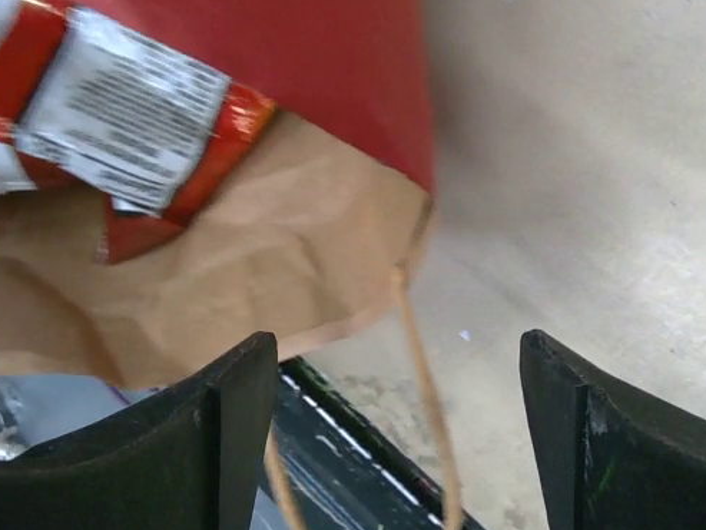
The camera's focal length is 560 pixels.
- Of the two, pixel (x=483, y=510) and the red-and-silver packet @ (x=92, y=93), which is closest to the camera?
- The red-and-silver packet @ (x=92, y=93).
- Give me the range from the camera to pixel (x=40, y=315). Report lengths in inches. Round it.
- 9 inches.
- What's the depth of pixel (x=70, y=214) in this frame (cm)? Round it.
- 25 centimeters.
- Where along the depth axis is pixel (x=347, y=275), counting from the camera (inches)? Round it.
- 8 inches.
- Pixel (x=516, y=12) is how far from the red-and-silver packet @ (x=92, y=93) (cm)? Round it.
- 16 centimeters.
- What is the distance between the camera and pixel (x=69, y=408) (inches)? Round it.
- 24 inches.
